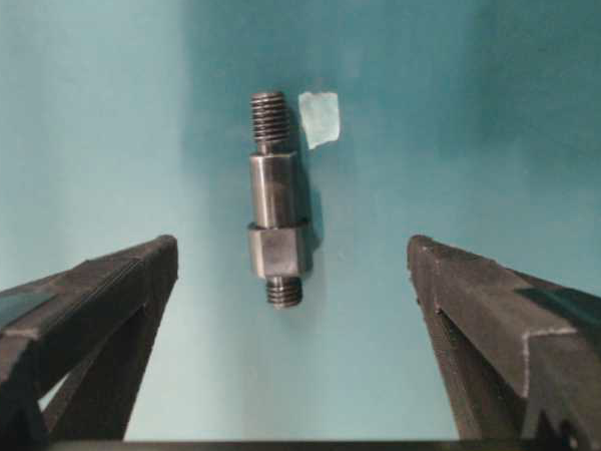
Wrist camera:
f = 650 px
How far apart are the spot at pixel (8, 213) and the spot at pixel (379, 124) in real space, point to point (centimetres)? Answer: The distance is about 12.2 centimetres.
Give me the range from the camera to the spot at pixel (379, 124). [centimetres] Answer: Maybe 19.8 centimetres.
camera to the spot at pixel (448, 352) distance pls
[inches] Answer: Estimated at 5.2 inches.
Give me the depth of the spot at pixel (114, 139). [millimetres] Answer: It's 202 millimetres away.
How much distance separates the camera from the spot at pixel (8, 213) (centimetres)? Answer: Close to 21.1 centimetres.
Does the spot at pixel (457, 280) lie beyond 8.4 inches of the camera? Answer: No.
